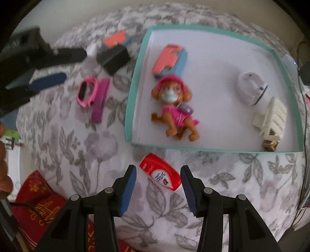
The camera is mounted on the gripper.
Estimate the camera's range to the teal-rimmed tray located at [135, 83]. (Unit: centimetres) Approximately 14.7 centimetres
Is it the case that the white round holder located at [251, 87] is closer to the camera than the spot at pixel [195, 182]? No
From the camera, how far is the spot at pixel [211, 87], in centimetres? Approximately 15.0 centimetres
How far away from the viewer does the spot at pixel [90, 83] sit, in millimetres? Approximately 196 millimetres
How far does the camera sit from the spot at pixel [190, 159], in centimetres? Approximately 14.3 centimetres
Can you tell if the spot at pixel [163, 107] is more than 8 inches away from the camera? No
